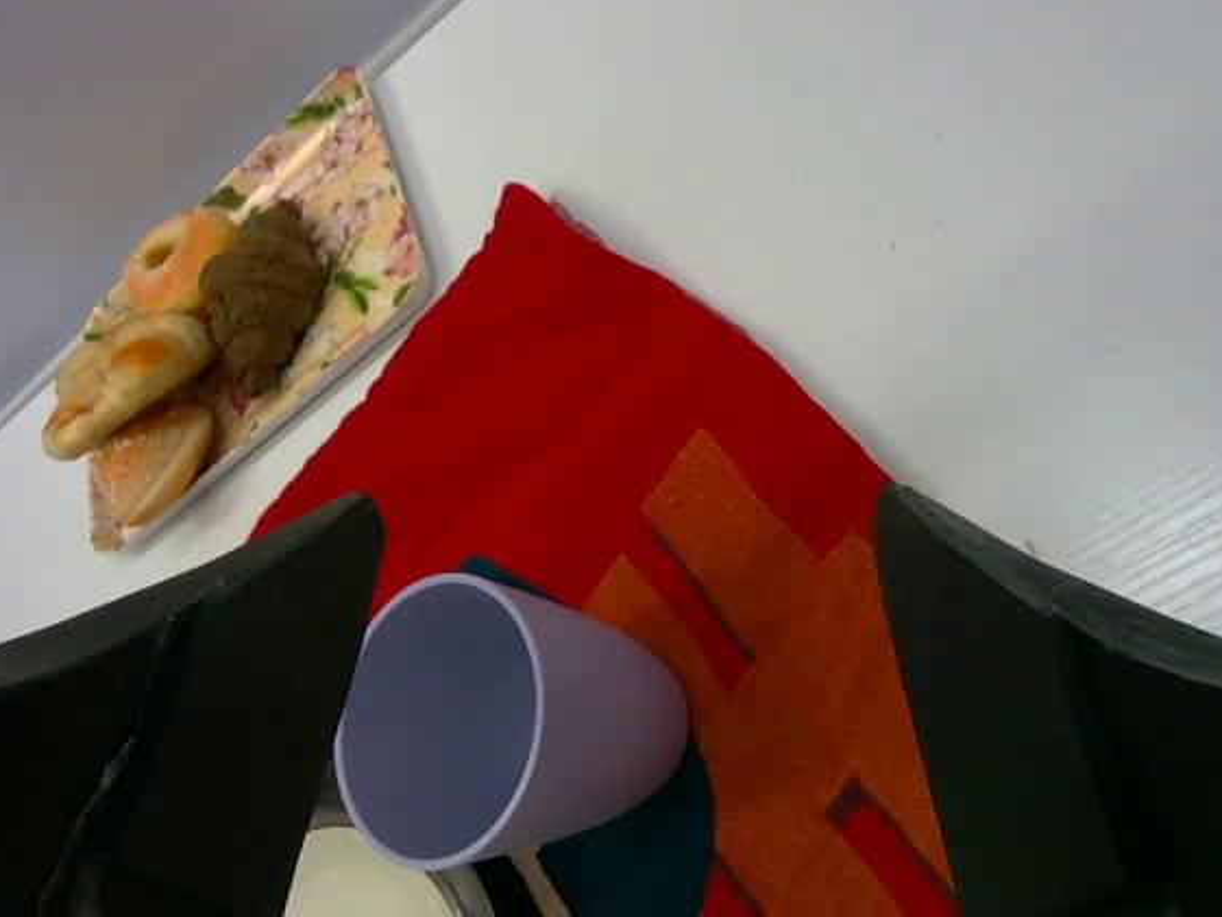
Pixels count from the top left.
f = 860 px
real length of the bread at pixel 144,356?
10.7 cm.
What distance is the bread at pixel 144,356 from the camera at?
47.0 cm.
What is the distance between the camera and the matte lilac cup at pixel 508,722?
29.6 cm.
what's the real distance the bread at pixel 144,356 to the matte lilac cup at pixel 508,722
31.9 cm.
